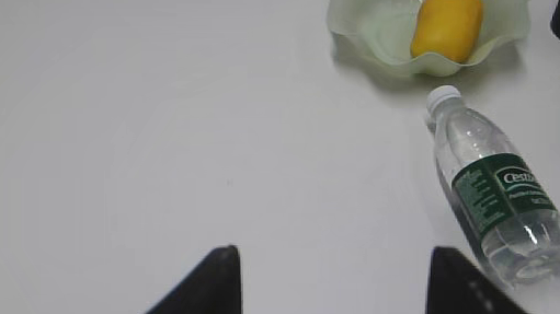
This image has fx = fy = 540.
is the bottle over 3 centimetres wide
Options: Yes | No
Yes
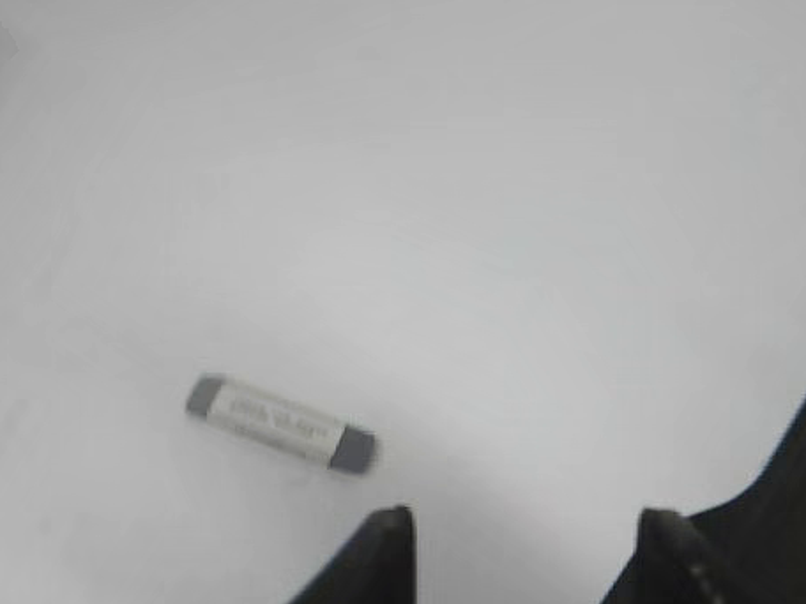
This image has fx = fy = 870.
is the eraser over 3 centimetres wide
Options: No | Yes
No
